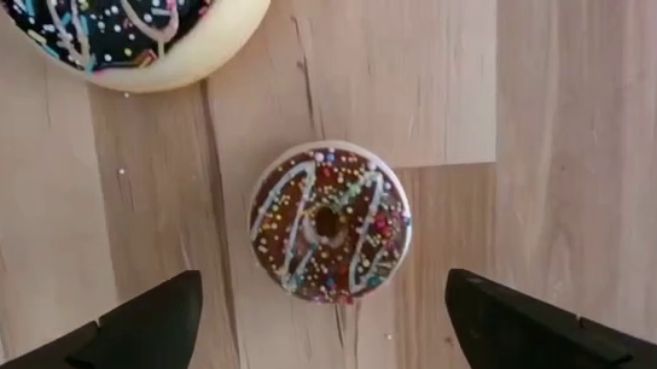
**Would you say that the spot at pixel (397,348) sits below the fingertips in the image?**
yes

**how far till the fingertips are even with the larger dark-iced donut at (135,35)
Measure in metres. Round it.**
0.01 metres

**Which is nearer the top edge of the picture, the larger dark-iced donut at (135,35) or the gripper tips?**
the larger dark-iced donut at (135,35)

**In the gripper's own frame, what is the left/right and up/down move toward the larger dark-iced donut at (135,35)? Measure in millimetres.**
left by 50 millimetres, then up by 64 millimetres

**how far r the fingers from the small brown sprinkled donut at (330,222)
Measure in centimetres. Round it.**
2 centimetres

